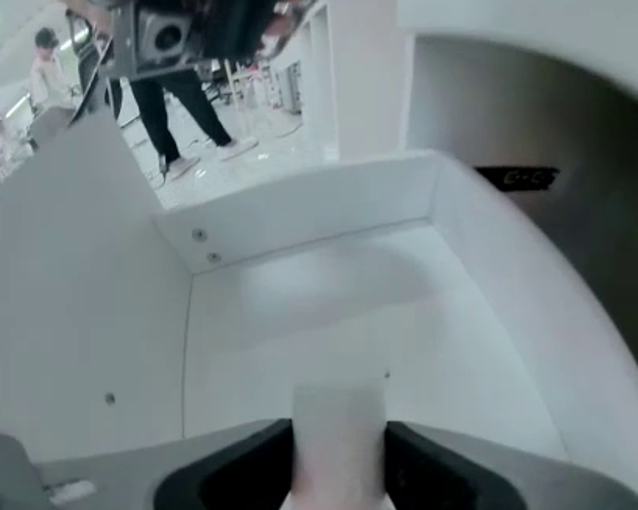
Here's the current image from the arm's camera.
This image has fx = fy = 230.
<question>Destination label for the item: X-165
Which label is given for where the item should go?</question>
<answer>The item should go to the place labelled X-165.</answer>
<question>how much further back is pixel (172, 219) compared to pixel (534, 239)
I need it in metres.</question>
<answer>0.078 metres</answer>
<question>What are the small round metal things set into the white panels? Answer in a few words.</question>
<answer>Screw heads</answer>
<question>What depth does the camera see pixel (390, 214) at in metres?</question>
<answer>0.242 metres</answer>
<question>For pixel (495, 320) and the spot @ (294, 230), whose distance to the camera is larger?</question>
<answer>The spot @ (294, 230)</answer>
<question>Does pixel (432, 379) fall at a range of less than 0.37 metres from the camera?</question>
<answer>Yes</answer>
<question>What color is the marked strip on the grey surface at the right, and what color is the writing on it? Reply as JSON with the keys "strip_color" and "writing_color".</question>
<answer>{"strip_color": "black", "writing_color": "white"}</answer>
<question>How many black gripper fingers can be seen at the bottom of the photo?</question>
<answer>There are two black gripper fingers at the bottom.</answer>
